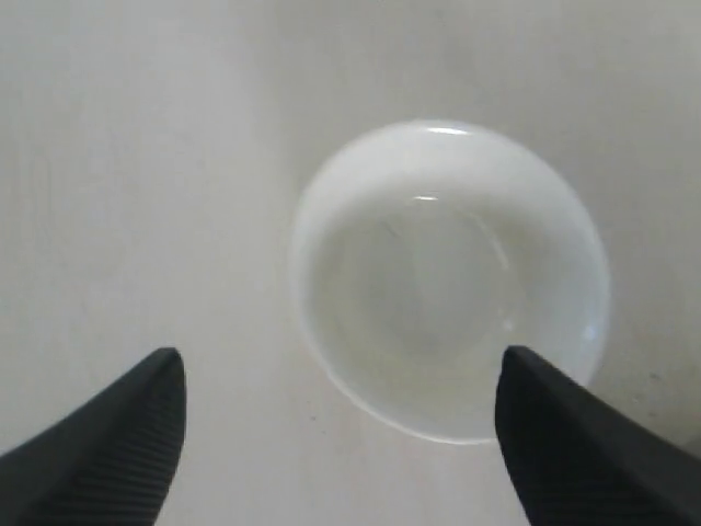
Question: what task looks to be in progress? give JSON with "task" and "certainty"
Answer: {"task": "possibly reaching for or positioning over the round white dish; nothing is visibly held between the fingers", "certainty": "low"}

Question: Estimate the distance from the camera to point (673, 330).
Answer: 269 millimeters

Question: Depth to the white bowl located at (449, 279), please.
Answer: 265 millimeters

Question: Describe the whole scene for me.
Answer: A glossy white bowl or cup sits on a pale, off-white surface, seen from above. Two dark gripper fingers come in from the bottom left and bottom right, with the right one overlapping the rim in view. The image is a bit blurry and the rest of the surface is mostly bare.

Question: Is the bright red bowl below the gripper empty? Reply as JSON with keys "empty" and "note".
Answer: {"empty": null, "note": "There's no red bowl; the one in view is white. It has no solid items in it, but I can't tell if it holds clear liquid."}

Question: How far from the camera would you say point (399, 104) is?
Answer: 293 millimeters

